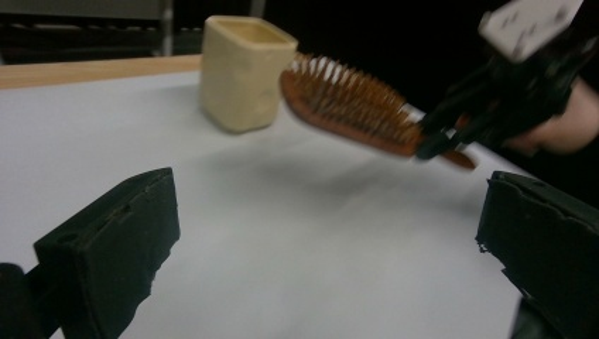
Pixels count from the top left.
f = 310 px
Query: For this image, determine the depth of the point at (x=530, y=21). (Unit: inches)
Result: 8.7
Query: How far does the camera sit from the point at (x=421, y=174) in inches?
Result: 16.7
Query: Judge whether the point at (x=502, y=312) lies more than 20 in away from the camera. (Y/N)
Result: N.
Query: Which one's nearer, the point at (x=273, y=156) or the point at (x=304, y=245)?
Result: point at (x=304, y=245)
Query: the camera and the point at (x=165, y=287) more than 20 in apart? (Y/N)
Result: N.
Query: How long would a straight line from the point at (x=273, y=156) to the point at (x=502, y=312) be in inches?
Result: 10.8
